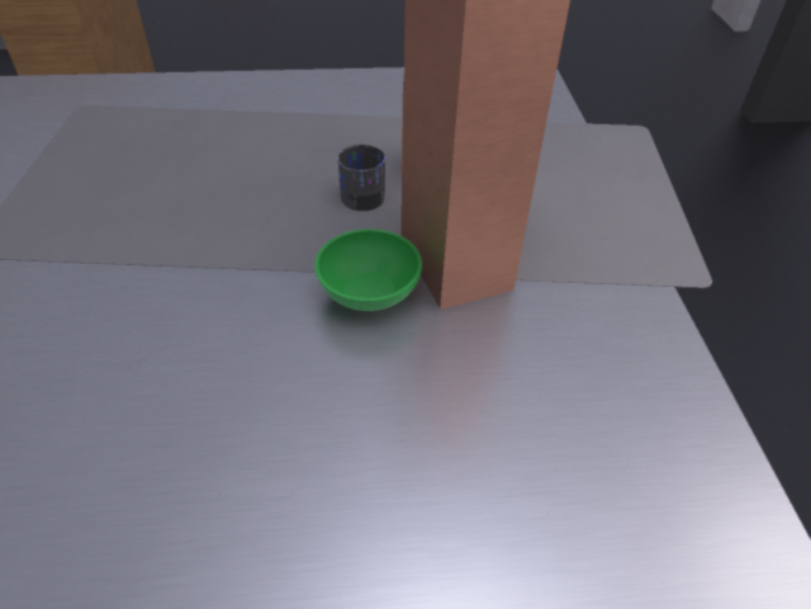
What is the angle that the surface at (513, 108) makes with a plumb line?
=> 0 deg.
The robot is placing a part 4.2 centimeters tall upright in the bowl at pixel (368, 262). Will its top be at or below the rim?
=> No.
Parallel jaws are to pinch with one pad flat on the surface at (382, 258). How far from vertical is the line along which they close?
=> 47 deg.
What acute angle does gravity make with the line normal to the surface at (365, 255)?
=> 48 deg.
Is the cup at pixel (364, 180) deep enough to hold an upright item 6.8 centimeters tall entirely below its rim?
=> No.
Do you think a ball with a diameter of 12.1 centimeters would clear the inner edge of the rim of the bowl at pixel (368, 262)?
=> No.
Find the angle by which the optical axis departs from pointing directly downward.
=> 44 deg.
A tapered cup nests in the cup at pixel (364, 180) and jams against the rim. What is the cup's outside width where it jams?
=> 4.3 centimeters.
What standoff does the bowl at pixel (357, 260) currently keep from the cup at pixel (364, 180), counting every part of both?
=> 6.8 centimeters.
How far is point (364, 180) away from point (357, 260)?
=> 8.8 centimeters.
